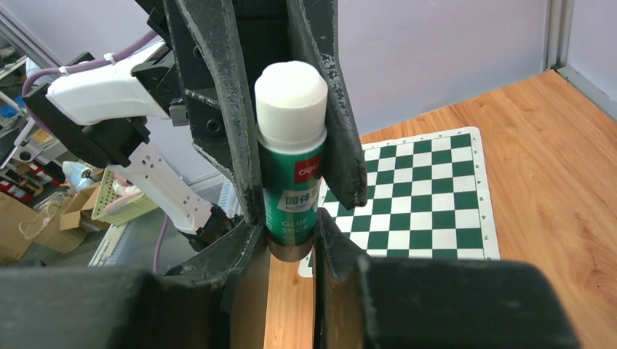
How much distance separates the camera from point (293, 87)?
0.07m

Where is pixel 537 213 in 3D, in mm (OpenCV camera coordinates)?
(356, 63, 475)

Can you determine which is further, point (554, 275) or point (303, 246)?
point (554, 275)

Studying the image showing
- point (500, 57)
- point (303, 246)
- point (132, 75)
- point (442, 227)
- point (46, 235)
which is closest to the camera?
point (303, 246)

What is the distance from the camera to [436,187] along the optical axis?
58.4cm

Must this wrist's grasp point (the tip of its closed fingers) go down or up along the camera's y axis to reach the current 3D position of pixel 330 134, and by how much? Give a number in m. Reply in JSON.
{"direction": "up", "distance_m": 0.028}

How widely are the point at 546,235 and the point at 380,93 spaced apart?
0.45 m

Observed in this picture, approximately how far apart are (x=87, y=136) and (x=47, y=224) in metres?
2.96

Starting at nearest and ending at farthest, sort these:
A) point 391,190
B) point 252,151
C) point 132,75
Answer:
point 252,151, point 132,75, point 391,190

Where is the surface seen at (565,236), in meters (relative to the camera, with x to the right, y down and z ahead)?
(0.369, 0.091, 0.438)

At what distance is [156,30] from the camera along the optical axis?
0.22 meters

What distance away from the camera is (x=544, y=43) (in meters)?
0.66

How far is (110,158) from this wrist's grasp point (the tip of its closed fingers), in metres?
0.37

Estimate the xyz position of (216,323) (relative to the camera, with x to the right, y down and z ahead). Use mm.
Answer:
(-17, 29, 59)

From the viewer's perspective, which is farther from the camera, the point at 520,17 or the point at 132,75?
the point at 520,17

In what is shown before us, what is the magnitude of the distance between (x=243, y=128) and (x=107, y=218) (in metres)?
1.03

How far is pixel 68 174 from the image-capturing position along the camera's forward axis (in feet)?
9.96

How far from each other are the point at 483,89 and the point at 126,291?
86.0 centimetres

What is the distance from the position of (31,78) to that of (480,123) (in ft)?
2.44

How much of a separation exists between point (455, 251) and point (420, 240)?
5.8 cm

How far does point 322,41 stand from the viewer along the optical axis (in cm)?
9.4

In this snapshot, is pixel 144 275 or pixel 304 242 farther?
pixel 304 242

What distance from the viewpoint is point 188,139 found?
0.87 m

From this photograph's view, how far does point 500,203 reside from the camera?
0.51 m

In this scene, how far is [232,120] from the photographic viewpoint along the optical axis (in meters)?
0.08

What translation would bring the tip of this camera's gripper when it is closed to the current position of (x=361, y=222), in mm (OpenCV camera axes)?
(116, 78, 457)

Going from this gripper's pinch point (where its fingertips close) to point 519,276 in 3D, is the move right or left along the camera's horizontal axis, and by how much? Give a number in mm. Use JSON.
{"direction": "right", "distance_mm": 28}
